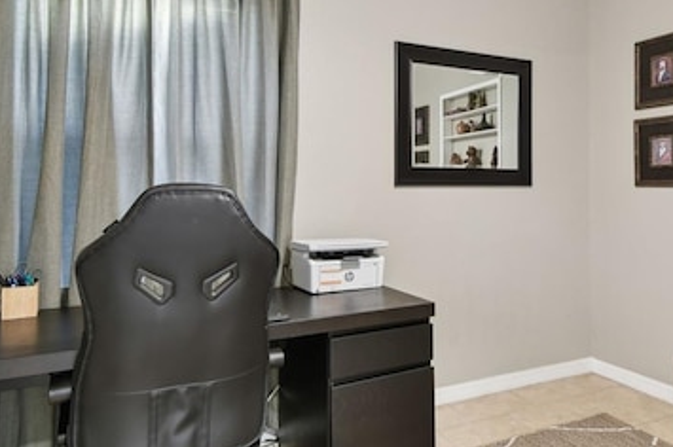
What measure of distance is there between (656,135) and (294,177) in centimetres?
210

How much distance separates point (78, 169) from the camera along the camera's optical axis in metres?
2.40

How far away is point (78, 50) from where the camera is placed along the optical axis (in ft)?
7.73

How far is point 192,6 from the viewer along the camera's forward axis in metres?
2.50

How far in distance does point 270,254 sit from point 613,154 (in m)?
2.61

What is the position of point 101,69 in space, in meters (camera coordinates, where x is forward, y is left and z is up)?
(2.36, 0.92, 0.63)

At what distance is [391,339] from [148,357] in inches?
34.2

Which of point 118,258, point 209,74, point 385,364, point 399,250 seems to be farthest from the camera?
point 399,250

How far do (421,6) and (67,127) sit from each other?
1.85 m

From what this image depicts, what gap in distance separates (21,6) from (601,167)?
318 centimetres

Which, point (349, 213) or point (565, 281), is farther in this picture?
point (565, 281)

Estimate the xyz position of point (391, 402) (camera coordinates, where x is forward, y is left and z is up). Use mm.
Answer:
(2128, -216, -653)

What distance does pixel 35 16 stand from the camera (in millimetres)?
2270

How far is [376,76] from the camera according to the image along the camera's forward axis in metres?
2.94

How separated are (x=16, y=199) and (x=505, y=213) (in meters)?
2.43

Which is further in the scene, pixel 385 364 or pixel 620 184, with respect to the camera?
pixel 620 184

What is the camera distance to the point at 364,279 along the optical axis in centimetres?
252

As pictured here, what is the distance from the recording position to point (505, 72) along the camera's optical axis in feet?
10.6

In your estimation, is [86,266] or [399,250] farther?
[399,250]

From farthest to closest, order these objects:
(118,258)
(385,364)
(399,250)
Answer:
(399,250) → (385,364) → (118,258)

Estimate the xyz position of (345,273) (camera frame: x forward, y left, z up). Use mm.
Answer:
(2482, -55, -211)

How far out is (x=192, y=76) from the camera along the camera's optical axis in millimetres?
2513

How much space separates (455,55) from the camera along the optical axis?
3099 millimetres
